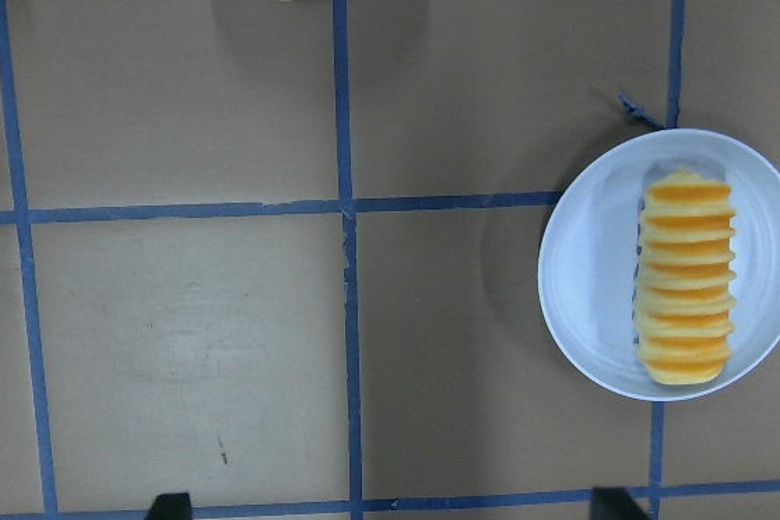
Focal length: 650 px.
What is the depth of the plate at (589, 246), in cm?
48.3
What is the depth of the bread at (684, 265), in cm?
46.8
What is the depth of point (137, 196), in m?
0.478
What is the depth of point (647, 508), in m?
0.526
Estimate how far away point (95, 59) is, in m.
0.462
